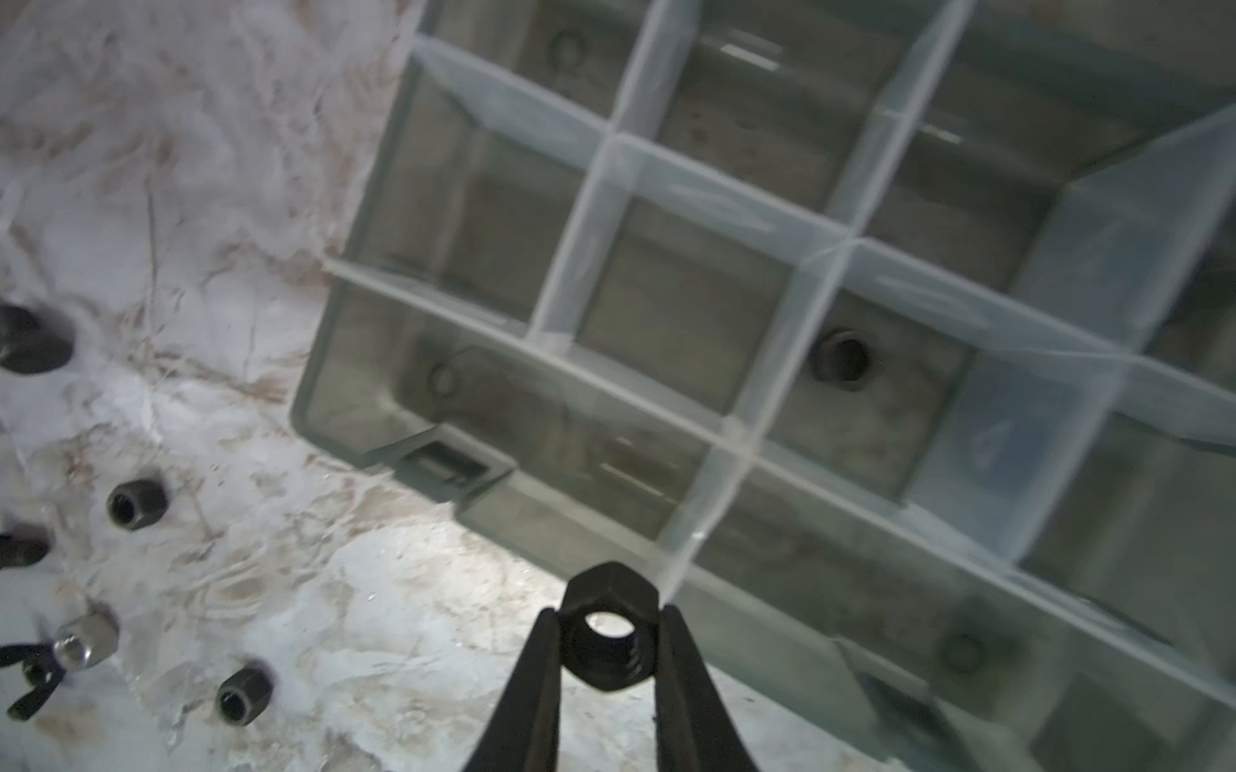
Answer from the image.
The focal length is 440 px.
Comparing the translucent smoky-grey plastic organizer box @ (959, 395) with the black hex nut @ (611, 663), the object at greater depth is the translucent smoky-grey plastic organizer box.
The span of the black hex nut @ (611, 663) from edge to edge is 2cm.
